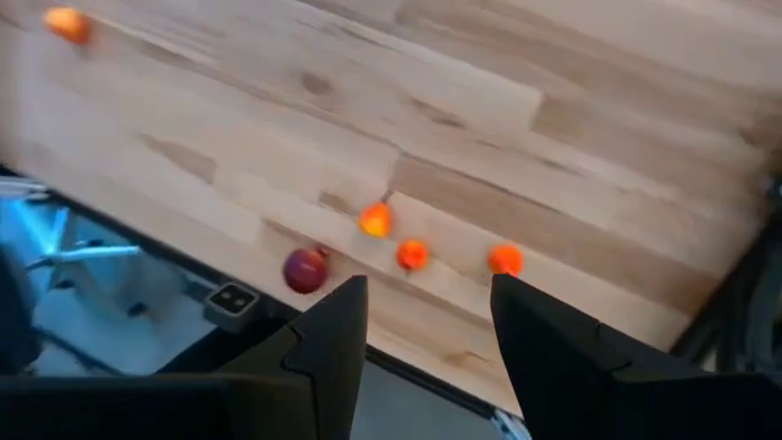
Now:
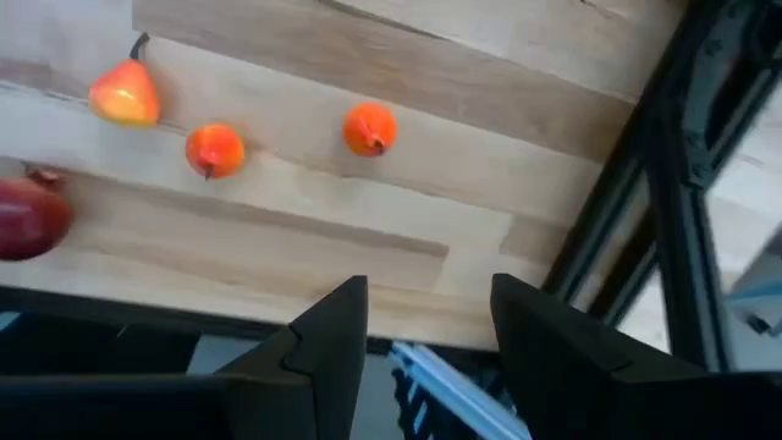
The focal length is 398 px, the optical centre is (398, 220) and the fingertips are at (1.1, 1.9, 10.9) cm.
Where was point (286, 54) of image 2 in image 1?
[462, 208]
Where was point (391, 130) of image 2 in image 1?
[519, 263]
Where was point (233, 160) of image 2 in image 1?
[421, 264]
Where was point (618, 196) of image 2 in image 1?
[700, 347]
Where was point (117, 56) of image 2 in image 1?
[375, 199]
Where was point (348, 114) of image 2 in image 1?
[492, 248]
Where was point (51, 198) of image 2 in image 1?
[322, 264]
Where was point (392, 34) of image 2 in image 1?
[530, 207]
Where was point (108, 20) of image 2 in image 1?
[376, 181]
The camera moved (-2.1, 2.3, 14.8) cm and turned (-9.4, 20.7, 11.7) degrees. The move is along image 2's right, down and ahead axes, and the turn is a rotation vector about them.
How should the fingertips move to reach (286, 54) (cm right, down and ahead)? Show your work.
Same point in image 1: (462, 208)
Lens distortion: small
Corrected for the turn = (462, 208) rotated by (9.4, -20.7, -11.7) degrees = (306, 143)
Shift in y = 143 - 54 = 89 px
Pixels from centre = 143 - 220 = -77 px
Depth = (focal length * move down - pixels from centre * move ahead) / shift = (398 * 2.3 - (-77) * 14.8) / 89 = (915.4 - (-1139.6)) / 89 = 2055 / 89 = 23.1 cm
Right of the camera = (x - centre x) * depth / focal length = (286 - 398) * 23.1 / 398 = -6.5 cm
Down from the camera = (y - centre y) * depth / focal length = (54 - 220) * 23.1 / 398 = -9.6 cm
From the fingertips = (right, down, depth) - fingertips = (-6.5, -9.6, 23.1) - (1.1, 1.9, 10.9) = (-7.6, -11.5, 12.2) cm
If I closed now, would that point be between the fingertips? no
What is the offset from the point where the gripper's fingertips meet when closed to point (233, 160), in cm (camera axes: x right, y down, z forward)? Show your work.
Same point in image 1: (421, 264)
Lens distortion: small
Corrected for the turn = (421, 264) rotated by (9.4, -20.7, -11.7) degrees = (276, 208)
Shift in y = 208 - 160 = 48 px
Pixels from centre = 208 - 220 = -12 px
Depth = (focal length * move down - pixels from centre * move ahead) / shift = (398 * 2.3 - (-12) * 14.8) / 48 = (915.4 - (-177.6)) / 48 = 1093 / 48 = 22.8 cm
Right of the camera = (x - centre x) * depth / focal length = (233 - 398) * 22.8 / 398 = -9.5 cm
Down from the camera = (y - centre y) * depth / focal length = (160 - 220) * 22.8 / 398 = -3.4 cm
From the fingertips = (right, down, depth) - fingertips = (-9.5, -3.4, 22.8) - (1.1, 1.9, 10.9) = (-10.6, -5.3, 11.9) cm
If I closed now, would that point be between the fingertips? no
